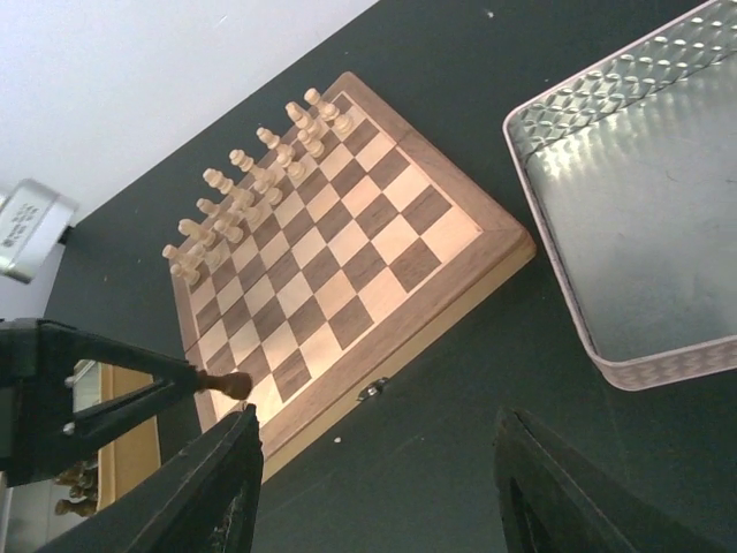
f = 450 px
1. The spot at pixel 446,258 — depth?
Around 29.6 cm.
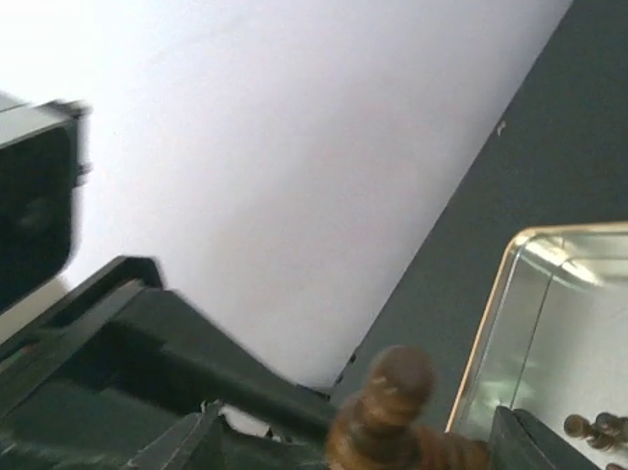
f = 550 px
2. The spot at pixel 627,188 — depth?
Around 38.5 cm.
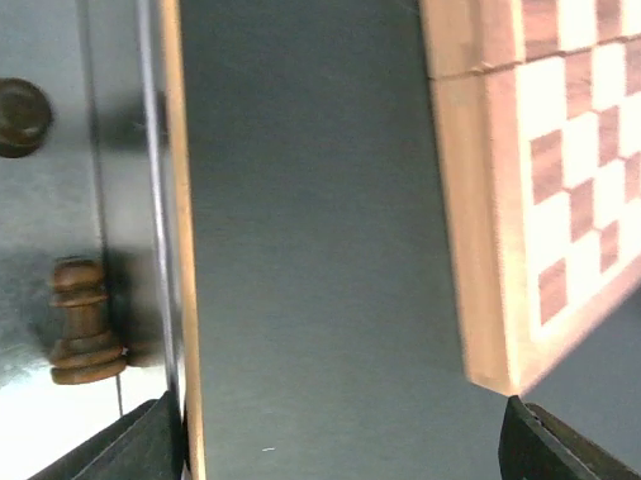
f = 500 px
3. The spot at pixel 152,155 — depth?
Around 12.0 cm.
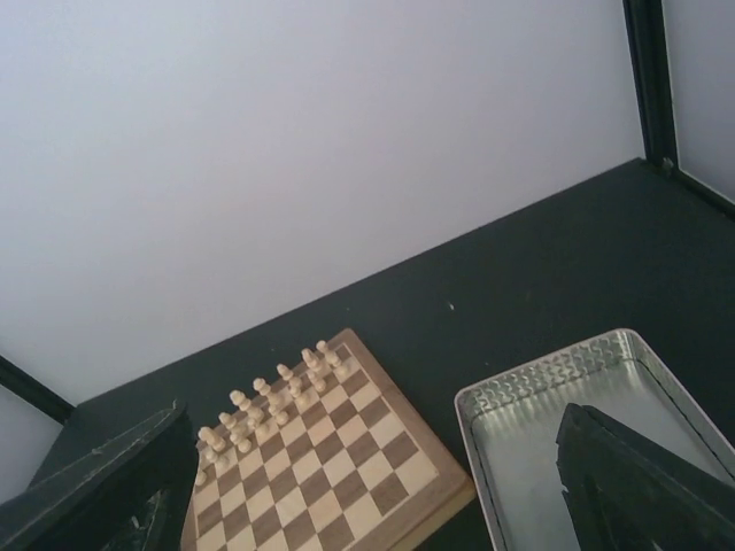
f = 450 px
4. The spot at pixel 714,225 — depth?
Around 48.8 cm.
